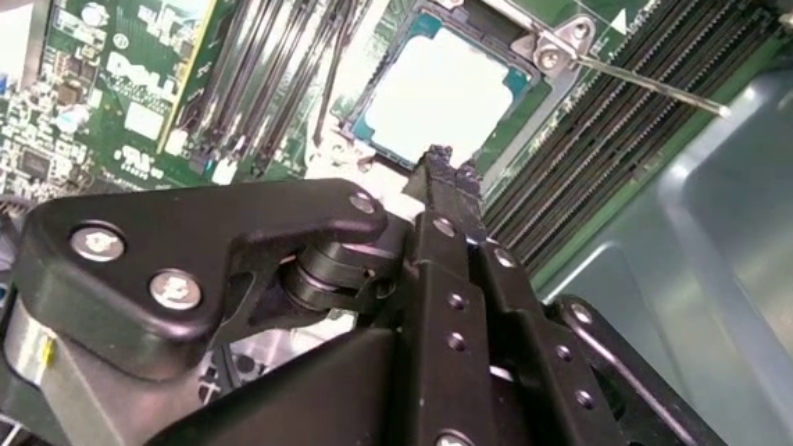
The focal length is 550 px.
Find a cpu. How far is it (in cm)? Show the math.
Location: (439, 93)
Edges: (403, 159), (474, 47)
Size in pixels = √((474 - 403)² + (159 - 47)²) = 133 px
Actual size ≈ 4.8 cm
Depth = focal length × actual size / size in pixels = 550 × 4.8 / 133 = 19.8 cm
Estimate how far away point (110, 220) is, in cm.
7.5
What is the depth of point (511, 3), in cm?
18.2
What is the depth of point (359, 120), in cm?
20.5
